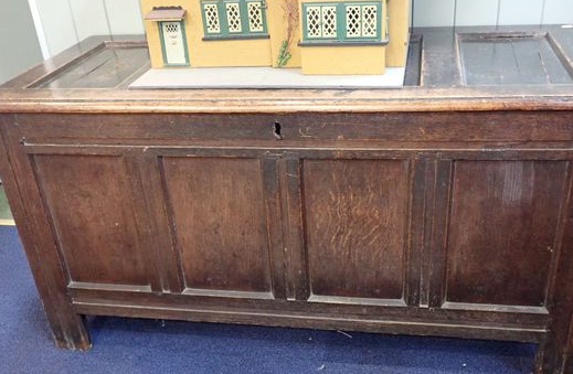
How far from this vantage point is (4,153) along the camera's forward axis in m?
1.60

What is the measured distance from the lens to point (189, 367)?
6.01 feet

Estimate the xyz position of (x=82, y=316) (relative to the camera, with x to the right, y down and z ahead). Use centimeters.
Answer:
(-64, 40, 189)

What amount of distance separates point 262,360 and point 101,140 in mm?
821

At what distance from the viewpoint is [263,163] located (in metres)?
1.49

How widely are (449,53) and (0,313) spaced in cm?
174

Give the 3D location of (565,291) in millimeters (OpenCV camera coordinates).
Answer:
(714, 268, 1506)

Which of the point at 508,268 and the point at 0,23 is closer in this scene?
the point at 508,268

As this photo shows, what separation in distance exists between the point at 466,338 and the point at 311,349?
48 cm

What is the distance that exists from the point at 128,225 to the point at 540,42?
1291 mm

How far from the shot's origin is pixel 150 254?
67.0 inches

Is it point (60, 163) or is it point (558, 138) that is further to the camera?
point (60, 163)

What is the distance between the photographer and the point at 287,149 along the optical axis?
1.45 meters

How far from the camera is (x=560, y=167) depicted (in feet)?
4.46

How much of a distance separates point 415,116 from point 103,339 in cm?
128

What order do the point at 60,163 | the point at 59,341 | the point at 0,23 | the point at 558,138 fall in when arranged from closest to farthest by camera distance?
1. the point at 558,138
2. the point at 60,163
3. the point at 59,341
4. the point at 0,23

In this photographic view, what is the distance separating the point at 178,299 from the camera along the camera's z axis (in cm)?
176

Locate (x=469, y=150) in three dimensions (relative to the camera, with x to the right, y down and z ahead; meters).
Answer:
(0.42, -0.08, 1.37)

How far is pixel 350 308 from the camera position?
5.46ft

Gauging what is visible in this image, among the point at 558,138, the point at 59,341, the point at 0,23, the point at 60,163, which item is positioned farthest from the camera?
the point at 0,23

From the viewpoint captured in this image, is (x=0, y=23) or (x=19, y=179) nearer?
(x=19, y=179)

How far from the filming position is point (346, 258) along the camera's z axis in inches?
62.9

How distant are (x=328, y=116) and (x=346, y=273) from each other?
47 centimetres
